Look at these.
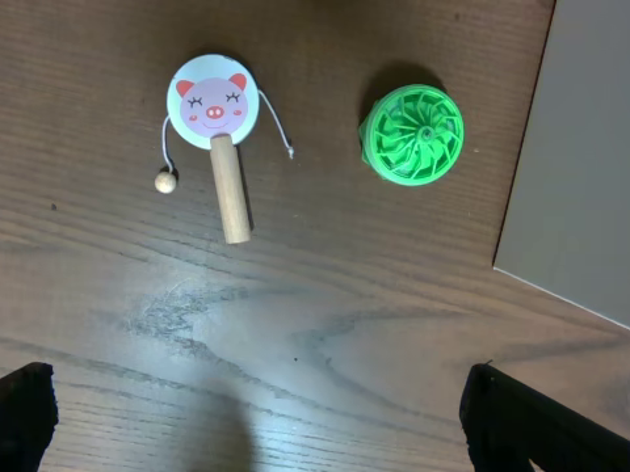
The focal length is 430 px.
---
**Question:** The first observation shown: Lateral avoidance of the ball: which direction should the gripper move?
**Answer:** right

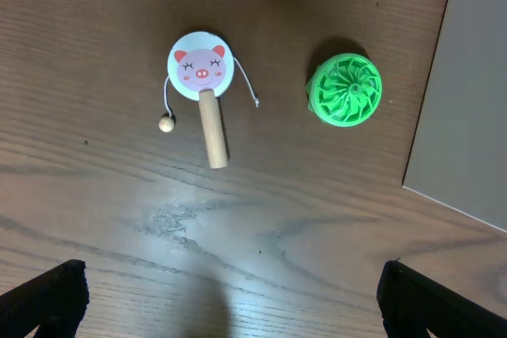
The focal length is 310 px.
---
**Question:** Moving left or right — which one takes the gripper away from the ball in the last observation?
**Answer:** right

